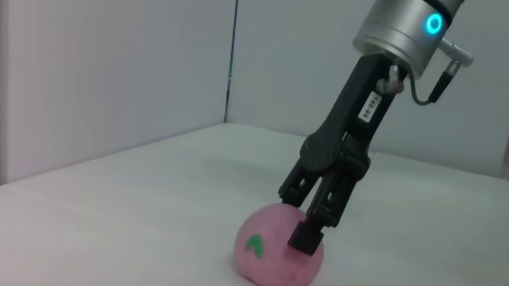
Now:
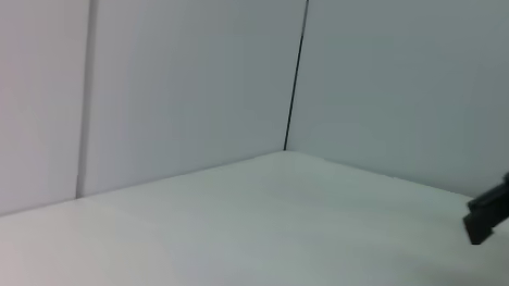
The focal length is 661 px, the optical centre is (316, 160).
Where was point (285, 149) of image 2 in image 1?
[225, 121]
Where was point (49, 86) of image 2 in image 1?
out of view
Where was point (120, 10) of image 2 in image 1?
out of view
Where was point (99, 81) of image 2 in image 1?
[12, 57]
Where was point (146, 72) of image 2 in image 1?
[64, 46]
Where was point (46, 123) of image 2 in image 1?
out of view
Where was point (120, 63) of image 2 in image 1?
[34, 37]
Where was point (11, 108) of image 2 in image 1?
out of view
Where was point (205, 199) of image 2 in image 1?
[139, 179]
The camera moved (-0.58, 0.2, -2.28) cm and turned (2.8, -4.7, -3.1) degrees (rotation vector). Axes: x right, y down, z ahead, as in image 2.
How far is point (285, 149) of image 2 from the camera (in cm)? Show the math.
In image 1: (225, 121)
Lens distortion: small
With the camera's turn undone = (225, 121) rotated by (-2.8, 4.7, 3.1) degrees = (281, 150)
Parallax in x = 281 - 285 = -4 px, too small to triangulate
Estimated depth ≈ 91.0 cm
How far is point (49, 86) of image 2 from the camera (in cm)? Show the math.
In image 1: out of view, so can't triangulate
Estimated depth ≈ 54.2 cm
